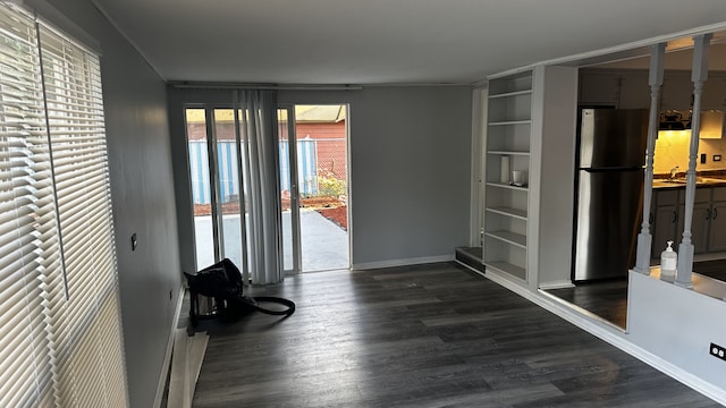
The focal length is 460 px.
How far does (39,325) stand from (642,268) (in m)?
3.76

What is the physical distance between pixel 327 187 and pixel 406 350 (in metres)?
4.50

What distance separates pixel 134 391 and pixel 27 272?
1.41 meters

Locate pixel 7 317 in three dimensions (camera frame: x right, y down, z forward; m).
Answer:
(-0.84, 0.27, 1.08)

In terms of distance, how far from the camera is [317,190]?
7719 mm

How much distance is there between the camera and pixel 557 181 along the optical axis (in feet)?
14.9

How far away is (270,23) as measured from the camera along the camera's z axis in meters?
2.54

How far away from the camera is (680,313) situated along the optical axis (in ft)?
10.3

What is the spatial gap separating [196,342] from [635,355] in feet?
11.5

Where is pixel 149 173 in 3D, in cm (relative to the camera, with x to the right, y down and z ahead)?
(-158, -22, 338)

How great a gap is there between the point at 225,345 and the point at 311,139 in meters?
3.39

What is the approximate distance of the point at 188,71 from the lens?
14.3 ft

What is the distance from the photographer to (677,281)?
321cm

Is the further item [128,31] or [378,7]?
[128,31]

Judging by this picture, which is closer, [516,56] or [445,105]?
[516,56]

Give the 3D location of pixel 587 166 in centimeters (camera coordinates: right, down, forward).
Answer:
(236, -40, 482)

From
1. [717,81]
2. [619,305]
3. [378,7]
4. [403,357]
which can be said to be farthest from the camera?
[717,81]

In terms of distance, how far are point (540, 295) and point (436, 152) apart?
231cm

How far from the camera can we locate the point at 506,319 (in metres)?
4.25

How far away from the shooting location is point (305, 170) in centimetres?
609

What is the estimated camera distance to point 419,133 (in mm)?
5965

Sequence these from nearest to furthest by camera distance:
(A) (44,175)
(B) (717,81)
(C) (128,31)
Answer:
(A) (44,175) → (C) (128,31) → (B) (717,81)

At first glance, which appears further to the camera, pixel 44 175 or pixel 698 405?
pixel 698 405
